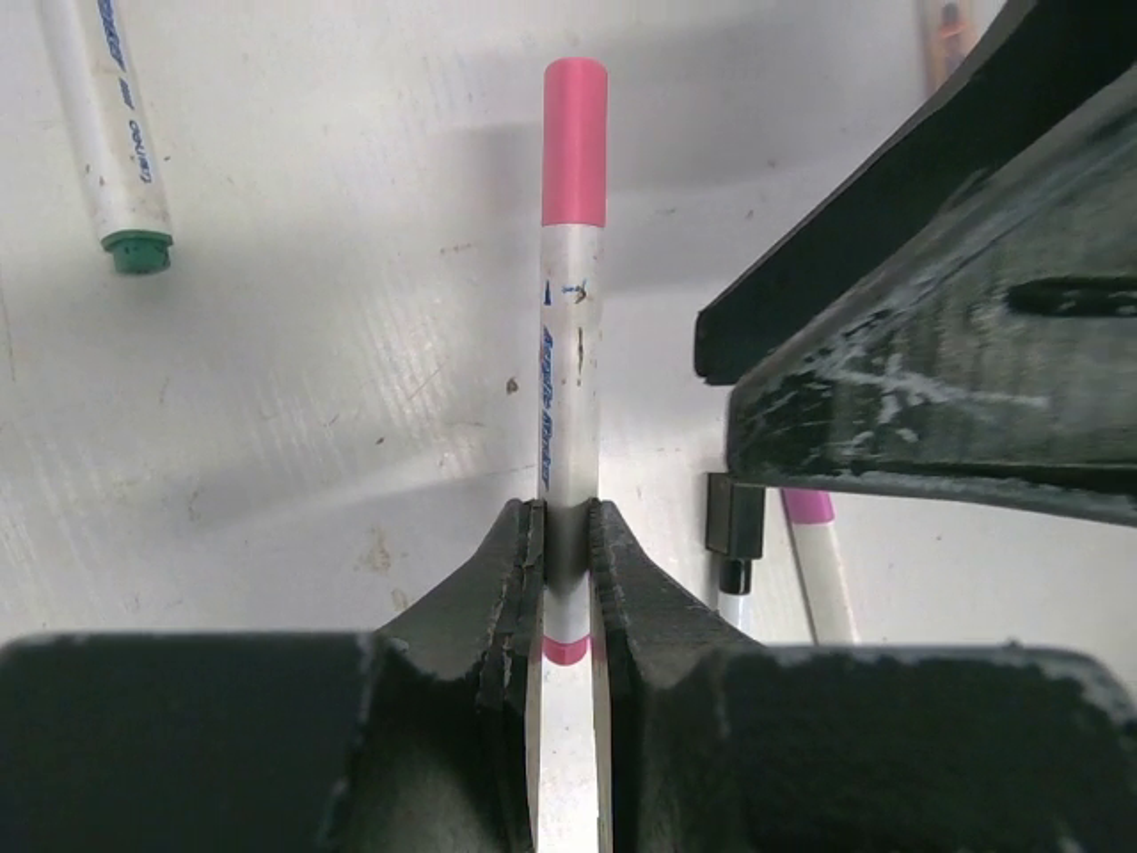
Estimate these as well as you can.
> I'd like to know the width of the pink cap at pixel (574,178). (Unit: millimeters)
11 millimetres
> Quick question, how long is the pink cap at pixel (574,178)?
1) 14 millimetres
2) 30 millimetres
2
